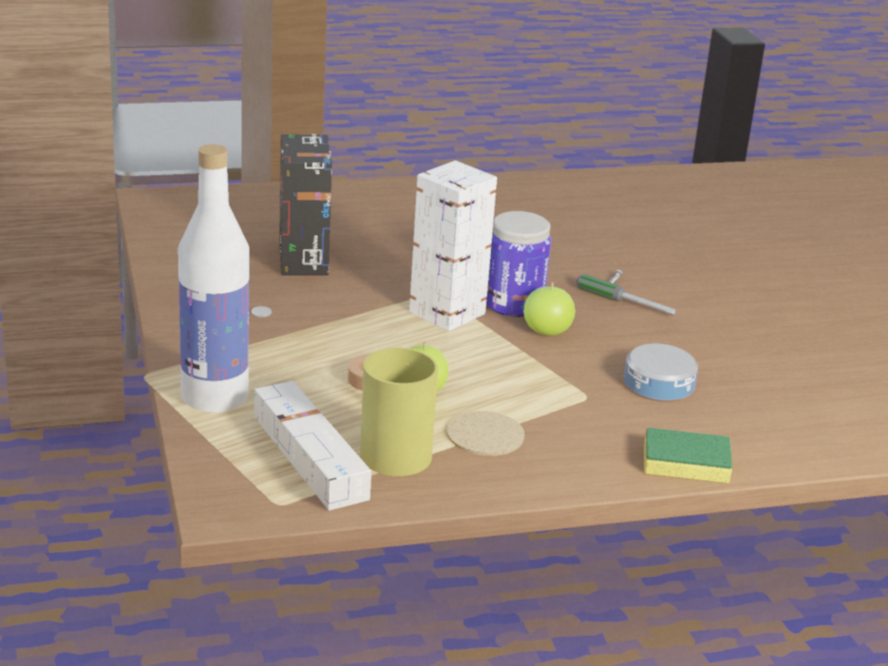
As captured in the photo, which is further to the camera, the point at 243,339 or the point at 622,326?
the point at 622,326

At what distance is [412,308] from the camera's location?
197.5 cm

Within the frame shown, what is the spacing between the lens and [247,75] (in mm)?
3071

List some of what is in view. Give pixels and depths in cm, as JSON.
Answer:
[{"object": "can", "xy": [660, 372], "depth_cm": 181.7}, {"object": "screwdriver", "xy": [615, 292], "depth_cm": 203.4}]

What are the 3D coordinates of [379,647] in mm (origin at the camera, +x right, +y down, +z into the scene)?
(-112, 551, 2714)

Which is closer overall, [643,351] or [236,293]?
[236,293]

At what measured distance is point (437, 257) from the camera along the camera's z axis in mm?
1914

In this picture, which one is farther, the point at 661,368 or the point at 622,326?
the point at 622,326

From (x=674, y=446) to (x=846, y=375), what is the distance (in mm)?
333

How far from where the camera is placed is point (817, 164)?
2.521 metres

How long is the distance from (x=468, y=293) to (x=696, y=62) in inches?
154.67

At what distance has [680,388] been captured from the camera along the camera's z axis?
1818mm

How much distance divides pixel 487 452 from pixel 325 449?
188mm

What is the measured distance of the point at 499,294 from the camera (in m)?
1.974

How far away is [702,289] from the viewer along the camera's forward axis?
2.092m

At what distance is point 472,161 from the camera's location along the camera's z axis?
184.70 inches

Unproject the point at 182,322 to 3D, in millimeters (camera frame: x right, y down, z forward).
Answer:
(-287, -12, 1707)

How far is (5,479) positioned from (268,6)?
42.90 inches
